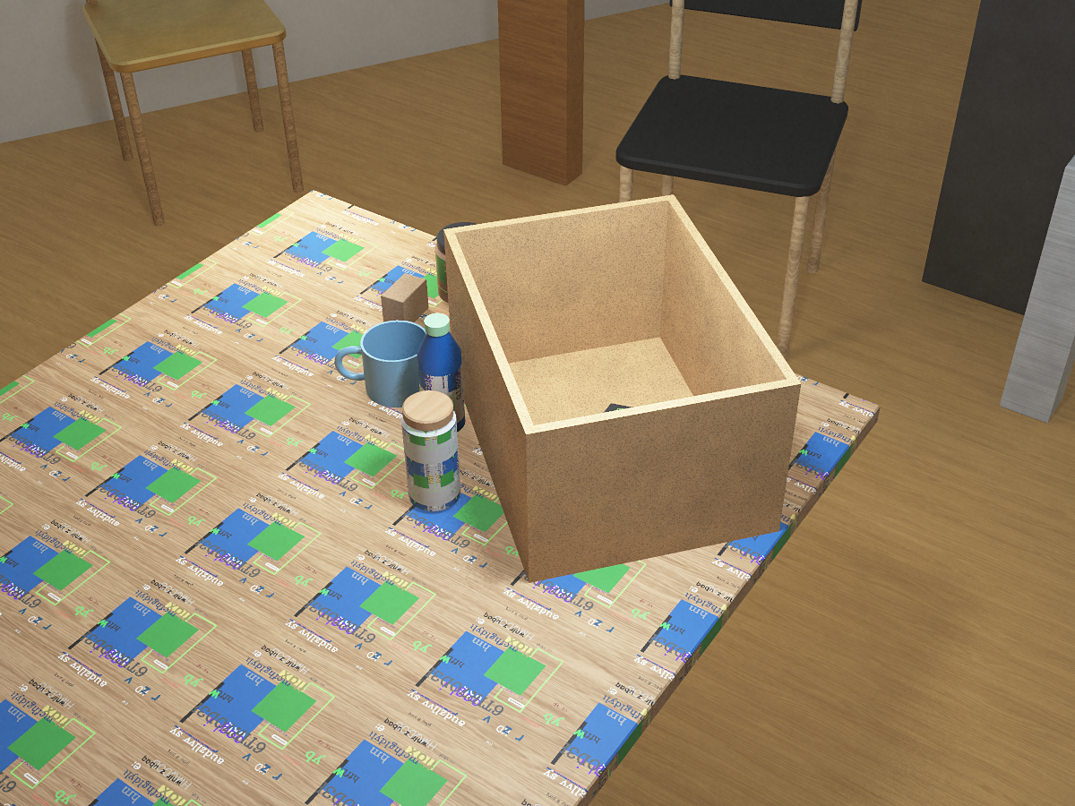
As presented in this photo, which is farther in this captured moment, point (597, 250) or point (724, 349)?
point (597, 250)

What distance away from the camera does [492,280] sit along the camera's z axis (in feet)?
5.566

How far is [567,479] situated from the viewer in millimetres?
1401

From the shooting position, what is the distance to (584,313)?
1769 mm

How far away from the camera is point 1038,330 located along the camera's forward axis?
2.732 metres

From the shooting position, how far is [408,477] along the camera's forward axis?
61.13 inches

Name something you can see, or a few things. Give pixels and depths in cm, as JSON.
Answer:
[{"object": "jar", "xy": [431, 450], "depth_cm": 150.6}, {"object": "bottle", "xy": [442, 364], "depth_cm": 160.8}]

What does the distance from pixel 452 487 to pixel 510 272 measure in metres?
0.306

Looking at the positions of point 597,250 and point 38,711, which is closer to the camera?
point 38,711

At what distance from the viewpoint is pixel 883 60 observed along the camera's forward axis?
419.9 cm

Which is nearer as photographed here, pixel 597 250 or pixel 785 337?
pixel 597 250

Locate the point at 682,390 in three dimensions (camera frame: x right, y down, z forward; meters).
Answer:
(0.189, -0.017, 1.740)

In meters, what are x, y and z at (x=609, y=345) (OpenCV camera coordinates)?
(0.098, -0.079, 1.815)

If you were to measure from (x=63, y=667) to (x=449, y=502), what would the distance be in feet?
1.502

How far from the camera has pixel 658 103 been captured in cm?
300.5

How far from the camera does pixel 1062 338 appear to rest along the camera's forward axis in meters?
2.709

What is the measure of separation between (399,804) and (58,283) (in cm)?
237.7

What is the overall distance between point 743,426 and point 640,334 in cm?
42.2
